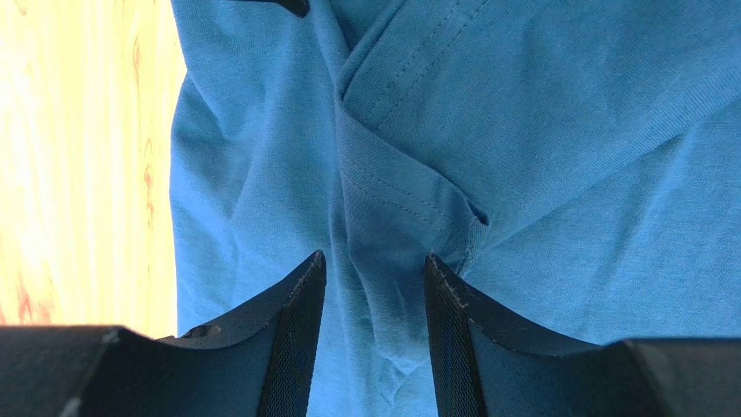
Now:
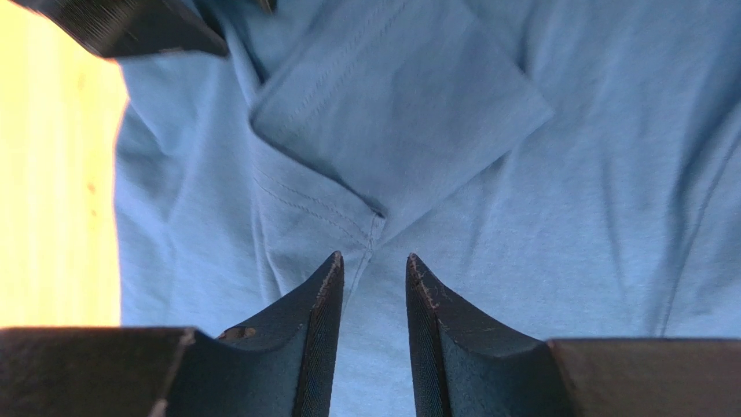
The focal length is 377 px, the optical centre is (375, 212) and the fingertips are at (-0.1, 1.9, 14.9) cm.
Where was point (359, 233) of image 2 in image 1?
[458, 234]
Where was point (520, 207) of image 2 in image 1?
[696, 200]
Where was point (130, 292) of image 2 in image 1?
[188, 295]
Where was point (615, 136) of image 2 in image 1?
out of view
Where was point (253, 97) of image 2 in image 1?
[338, 62]
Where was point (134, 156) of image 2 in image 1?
[193, 141]
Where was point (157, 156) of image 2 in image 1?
[218, 141]
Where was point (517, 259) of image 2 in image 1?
[682, 270]
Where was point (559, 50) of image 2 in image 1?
out of view
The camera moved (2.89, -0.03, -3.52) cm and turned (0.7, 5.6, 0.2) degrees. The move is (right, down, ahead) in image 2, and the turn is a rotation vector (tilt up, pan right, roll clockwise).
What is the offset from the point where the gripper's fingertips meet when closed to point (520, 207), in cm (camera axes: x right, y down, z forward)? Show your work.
In image 1: (696, 200)
Lens distortion: small
Corrected for the turn = (696, 200) rotated by (-0.7, -5.6, -0.2) degrees = (637, 204)
Shift in x = 637 − 520 = 117 px
Pixels from centre = 637 − 375 = 262 px
Depth = (focal length × move right − pixels from centre × move ahead) ÷ shift = (377 × 2.89 − 262 × (-3.52)) ÷ 117 = (1089.53 − (-922.24)) ÷ 117 = 2011.77 ÷ 117 = 17.2 cm
Right of the camera = (x − centre x) × depth ÷ focal length = (520 − 375) × 17.2 ÷ 377 = 6.6 cm
Down from the camera = (y − centre y) × depth ÷ focal length = (207 − 212) × 17.2 ÷ 377 = -0.2 cm
Offset = (right, down, depth) − fingertips = (6.6, -0.2, 17.2) − (-0.1, 1.9, 14.9) = (6.7, -2.1, 2.3) cm
Between the fingers? no
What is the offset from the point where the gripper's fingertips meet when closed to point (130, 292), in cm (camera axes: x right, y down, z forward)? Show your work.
In image 1: (188, 295)
Lens distortion: small
Corrected for the turn = (188, 295) rotated by (-0.7, -5.6, -0.2) degrees = (139, 305)
Shift in y = 305 − 292 = 13 px
Pixels from centre = 305 − 212 = 93 px
Depth = (focal length × move down − pixels from centre × move ahead) ÷ shift = (377 × (-0.03) − 93 × (-3.52)) ÷ 13 = (-11.31 − (-327.36)) ÷ 13 = 316.05 ÷ 13 = 24.3 cm
Right of the camera ≈ -16.0 cm
Down from the camera ≈ 5.2 cm
Offset = (right, down, depth) − fingertips = (-16.0, 5.2, 24.3) − (-0.1, 1.9, 14.9) = (-15.9, 3.3, 9.4) cm
Between the fingers? no
